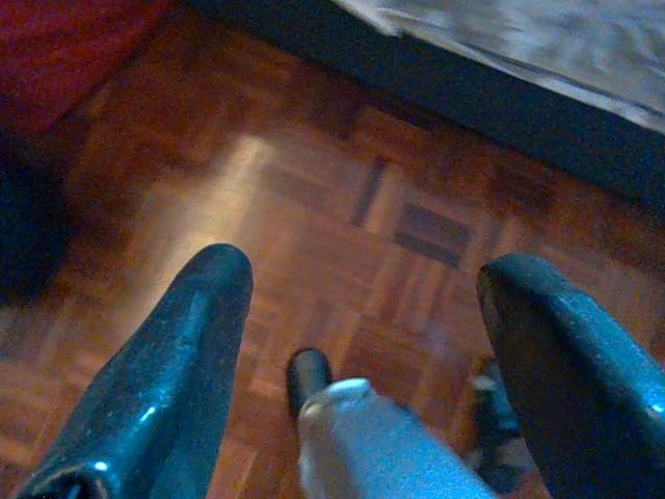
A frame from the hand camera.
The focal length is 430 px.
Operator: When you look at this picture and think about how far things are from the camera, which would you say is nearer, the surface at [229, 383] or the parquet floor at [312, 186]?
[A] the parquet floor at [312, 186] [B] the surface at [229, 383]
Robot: B
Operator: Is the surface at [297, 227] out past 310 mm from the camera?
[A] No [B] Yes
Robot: B
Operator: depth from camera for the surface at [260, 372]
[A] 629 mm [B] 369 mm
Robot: A
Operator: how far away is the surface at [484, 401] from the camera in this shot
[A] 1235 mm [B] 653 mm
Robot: B
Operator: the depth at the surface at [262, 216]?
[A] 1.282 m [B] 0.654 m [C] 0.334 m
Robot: B
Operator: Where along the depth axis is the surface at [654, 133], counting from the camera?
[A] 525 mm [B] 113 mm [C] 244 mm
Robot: A
